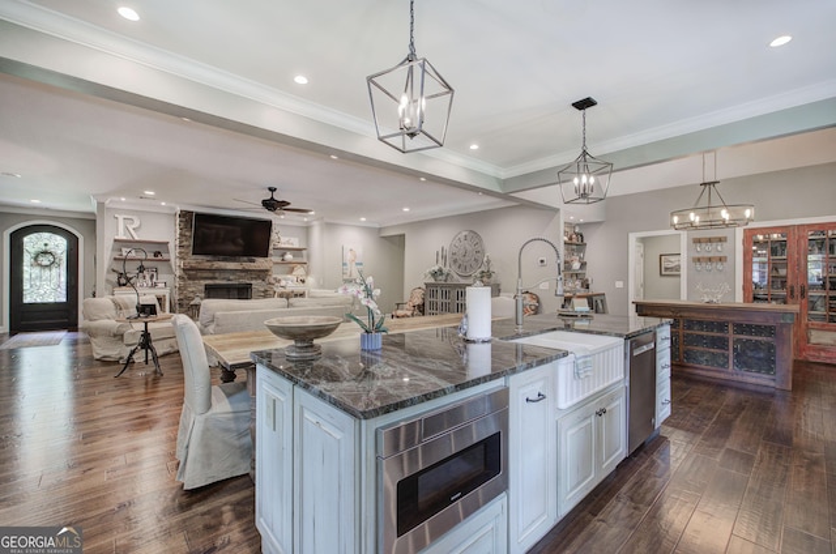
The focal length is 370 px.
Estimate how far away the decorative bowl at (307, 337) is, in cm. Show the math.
Edge pixels: (264, 323), (342, 320)
True size: about 36.9 cm
Apparent size = sqrt((342 - 264)^2 + (323 - 320)^2) = 78 px
Depth = focal length * true size / apparent size = 370 * 36.9 / 78 = 175.0 cm
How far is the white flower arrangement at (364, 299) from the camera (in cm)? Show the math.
Edge pixels: (357, 270), (374, 333)
True size: about 33.6 cm
Apparent size = sqrt((374 - 357)^2 + (333 - 270)^2) = 65 px
Depth = focal length * true size / apparent size = 370 * 33.6 / 65 = 191.3 cm
